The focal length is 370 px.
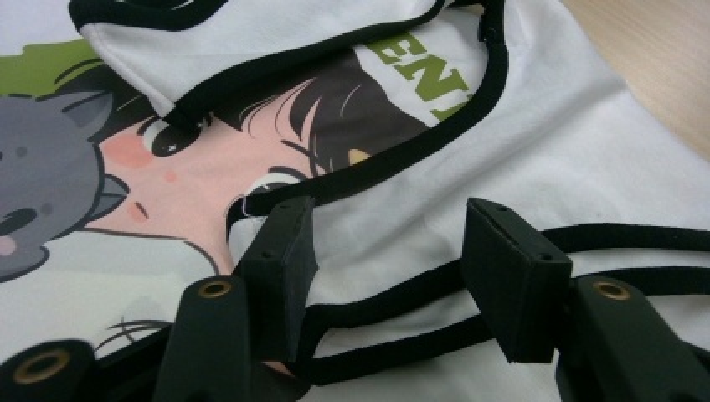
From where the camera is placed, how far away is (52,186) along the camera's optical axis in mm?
110

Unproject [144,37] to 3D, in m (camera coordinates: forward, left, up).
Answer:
(0.119, 0.069, 0.054)

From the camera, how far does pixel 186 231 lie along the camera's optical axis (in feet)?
0.36

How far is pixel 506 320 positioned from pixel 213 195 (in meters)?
0.09

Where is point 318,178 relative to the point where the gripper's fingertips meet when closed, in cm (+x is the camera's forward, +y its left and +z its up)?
(0.6, 2.0, 1.4)

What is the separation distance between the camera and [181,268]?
0.10m

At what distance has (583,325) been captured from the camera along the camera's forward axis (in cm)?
6.0

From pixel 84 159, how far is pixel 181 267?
0.167 feet

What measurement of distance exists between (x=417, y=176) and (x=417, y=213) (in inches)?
0.50

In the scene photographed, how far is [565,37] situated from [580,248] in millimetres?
97

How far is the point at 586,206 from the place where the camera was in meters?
0.13

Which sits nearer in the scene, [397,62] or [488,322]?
[488,322]

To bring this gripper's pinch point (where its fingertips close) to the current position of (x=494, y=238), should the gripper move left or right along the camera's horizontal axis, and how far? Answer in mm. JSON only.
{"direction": "right", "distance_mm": 22}

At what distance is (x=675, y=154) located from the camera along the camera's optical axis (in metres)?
0.16

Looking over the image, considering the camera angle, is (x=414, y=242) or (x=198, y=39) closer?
(x=414, y=242)

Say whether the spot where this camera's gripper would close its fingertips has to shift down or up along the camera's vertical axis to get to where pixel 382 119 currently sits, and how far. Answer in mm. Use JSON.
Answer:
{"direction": "up", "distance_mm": 38}

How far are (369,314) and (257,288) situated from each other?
0.144ft

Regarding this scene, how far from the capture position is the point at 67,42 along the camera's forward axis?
139mm

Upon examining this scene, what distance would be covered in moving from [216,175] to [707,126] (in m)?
0.22

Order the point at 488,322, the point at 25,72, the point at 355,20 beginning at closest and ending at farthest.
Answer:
the point at 488,322 → the point at 25,72 → the point at 355,20

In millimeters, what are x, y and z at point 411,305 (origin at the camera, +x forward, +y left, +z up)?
(105, -16, -30)

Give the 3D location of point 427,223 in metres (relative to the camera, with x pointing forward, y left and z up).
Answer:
(0.119, -0.024, -0.007)

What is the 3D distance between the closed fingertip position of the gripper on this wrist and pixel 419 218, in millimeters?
14

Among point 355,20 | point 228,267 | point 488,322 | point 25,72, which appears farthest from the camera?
point 355,20

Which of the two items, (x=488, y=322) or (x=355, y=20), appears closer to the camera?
(x=488, y=322)

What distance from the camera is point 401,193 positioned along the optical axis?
11.8cm

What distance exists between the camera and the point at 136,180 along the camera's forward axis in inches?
4.51
